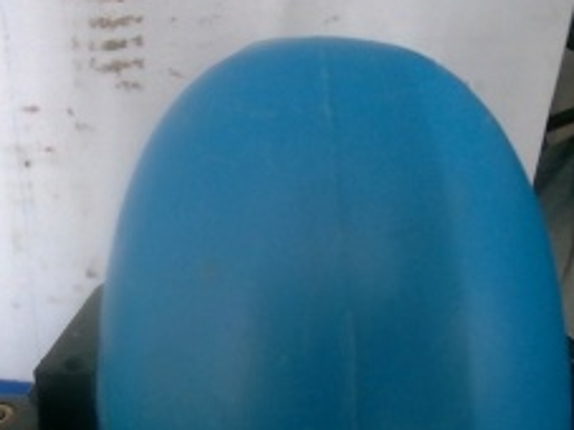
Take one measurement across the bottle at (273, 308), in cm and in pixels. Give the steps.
Physical size ~ 6.0 cm
Edges: (102, 308), (560, 308)
Size in pixels = 560 - 102 = 458 px
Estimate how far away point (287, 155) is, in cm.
7.0
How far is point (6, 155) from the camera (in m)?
0.325
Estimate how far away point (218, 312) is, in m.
0.067
